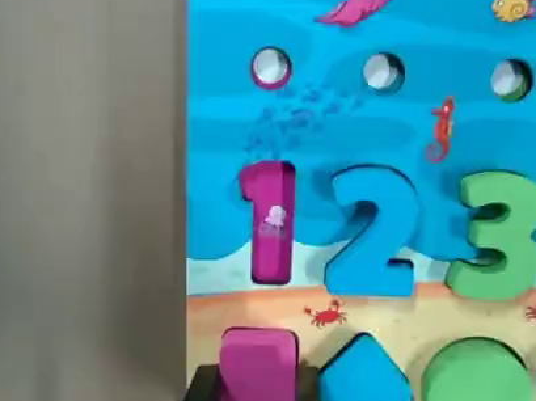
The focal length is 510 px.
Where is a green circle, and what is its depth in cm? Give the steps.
Pixel: (475, 381)
Edge pixels: (422, 392), (531, 392)
Apparent size = 531 - 422 = 109 px
Physical size ≈ 3.6 cm
Depth = focal length × physical size / apparent size = 510 × 3.6 / 109 = 16.8 cm
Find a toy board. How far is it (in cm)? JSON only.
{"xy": [446, 104], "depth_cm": 15.9}
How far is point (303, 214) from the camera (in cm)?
16.6
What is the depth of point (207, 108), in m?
0.160
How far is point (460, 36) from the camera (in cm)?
15.6
